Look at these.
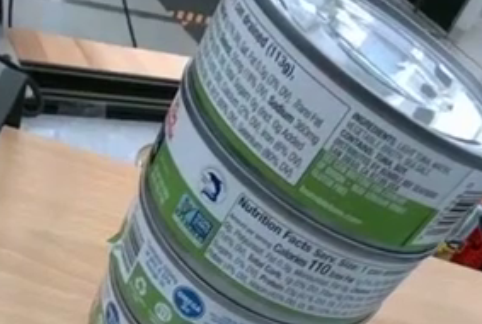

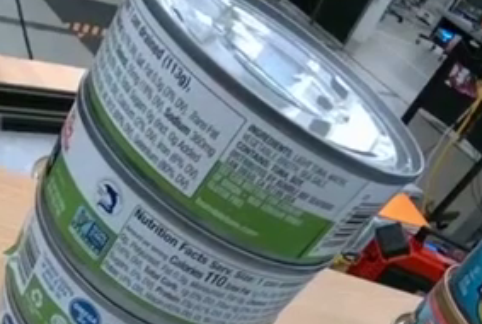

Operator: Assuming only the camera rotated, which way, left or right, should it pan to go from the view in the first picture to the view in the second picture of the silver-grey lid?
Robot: right
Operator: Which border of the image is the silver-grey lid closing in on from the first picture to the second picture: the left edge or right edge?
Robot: left edge
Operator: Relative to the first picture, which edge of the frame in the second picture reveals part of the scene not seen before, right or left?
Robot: right
